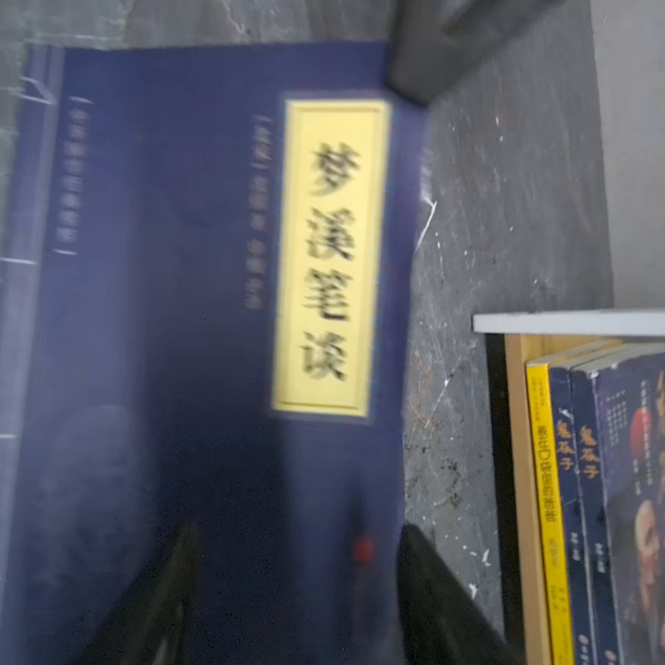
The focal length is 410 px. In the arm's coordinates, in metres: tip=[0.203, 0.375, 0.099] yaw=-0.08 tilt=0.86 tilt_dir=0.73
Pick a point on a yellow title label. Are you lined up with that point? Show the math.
Yellow title label: at (328, 259)
Going straight down, the gripper lands at: (165, 463)
Offset right in the picture ≈ 0.009 m
Offset up in the picture ≈ 0.063 m
Picture right, in the arm's axes = (cos(yaw), sin(yaw)) = (cos(-0.08), sin(-0.08)) = (0.997, -0.080)
Picture up, in the arm's axes = (-sin(yaw), cos(yaw)) = (0.080, 0.997)
Move = offset right · picture right + offset up · picture up = 0.009 · (0.997, -0.080) + 0.063 · (0.080, 0.997) = (0.014, 0.062) m
Goal = tip + move = (0.203, 0.375) + (0.014, 0.062) = (0.217, 0.437) m
Length of the move = √(0.014² + 0.062²) = 0.064 m
Lined up (within 0.02 m)? 0.064 ≥ 0.02, so no
